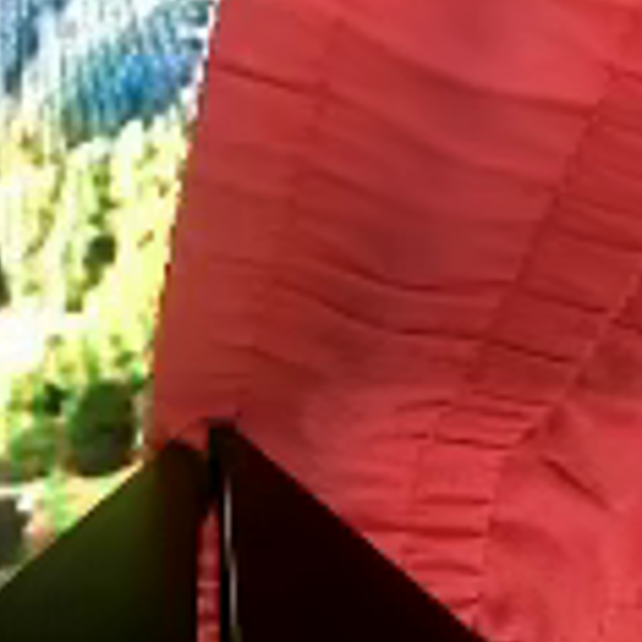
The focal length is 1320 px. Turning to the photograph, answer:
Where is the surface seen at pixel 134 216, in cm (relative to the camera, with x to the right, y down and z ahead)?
(-2.4, -1.4, 17.0)

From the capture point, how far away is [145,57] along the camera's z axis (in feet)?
0.549

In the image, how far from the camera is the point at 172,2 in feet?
0.549

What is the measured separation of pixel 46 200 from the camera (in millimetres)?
166

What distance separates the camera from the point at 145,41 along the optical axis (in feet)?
0.548

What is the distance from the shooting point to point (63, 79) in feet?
0.538

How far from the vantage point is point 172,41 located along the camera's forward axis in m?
0.168

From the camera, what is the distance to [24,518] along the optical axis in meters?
0.176

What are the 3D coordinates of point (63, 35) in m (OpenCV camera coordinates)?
(-0.032, -0.036, 0.163)

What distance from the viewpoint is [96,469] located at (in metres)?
0.176

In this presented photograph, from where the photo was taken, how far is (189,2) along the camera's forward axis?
168 mm
